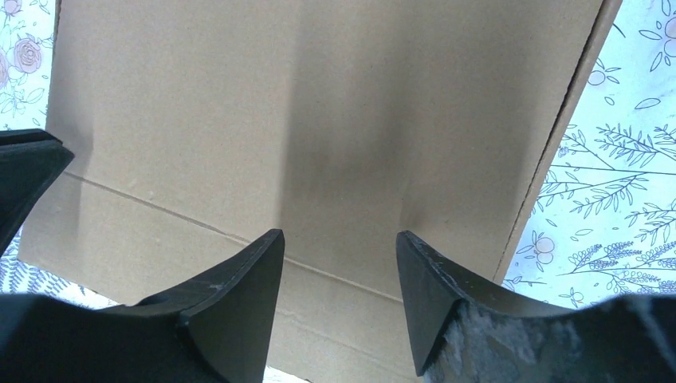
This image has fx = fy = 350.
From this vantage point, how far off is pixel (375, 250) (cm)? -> 16 cm
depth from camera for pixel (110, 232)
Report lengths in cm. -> 20 cm
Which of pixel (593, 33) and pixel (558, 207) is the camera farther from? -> Pixel (558, 207)
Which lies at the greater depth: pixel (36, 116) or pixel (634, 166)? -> Pixel (36, 116)
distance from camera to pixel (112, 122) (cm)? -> 19 cm
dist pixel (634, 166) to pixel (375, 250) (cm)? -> 15 cm
